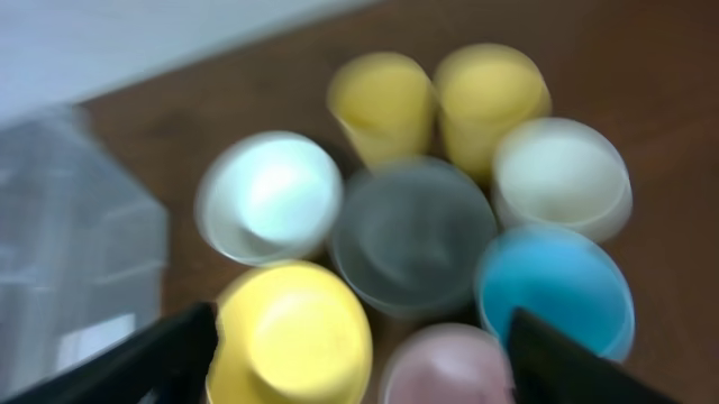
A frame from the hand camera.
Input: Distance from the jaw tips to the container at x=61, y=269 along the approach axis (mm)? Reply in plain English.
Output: Looks like 224 millimeters.
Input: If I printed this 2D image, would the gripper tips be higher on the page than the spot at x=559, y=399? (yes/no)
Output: Yes.
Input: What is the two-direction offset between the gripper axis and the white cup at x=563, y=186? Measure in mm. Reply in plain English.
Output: The alignment correction needed for the white cup at x=563, y=186 in the gripper's frame is 158 millimeters right and 35 millimeters down.
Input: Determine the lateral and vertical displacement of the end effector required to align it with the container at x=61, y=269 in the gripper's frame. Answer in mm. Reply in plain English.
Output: The in-plane displacement from the gripper axis to the container at x=61, y=269 amounts to 295 millimeters left and 141 millimeters down.
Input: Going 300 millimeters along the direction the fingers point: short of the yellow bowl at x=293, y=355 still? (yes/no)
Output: no
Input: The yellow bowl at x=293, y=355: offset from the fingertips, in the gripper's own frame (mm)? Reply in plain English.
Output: It's 50 millimeters left, 158 millimeters down and 136 millimeters forward in the gripper's frame.
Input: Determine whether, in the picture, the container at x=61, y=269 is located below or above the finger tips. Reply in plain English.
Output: In the picture, the container at x=61, y=269 is above the finger tips.
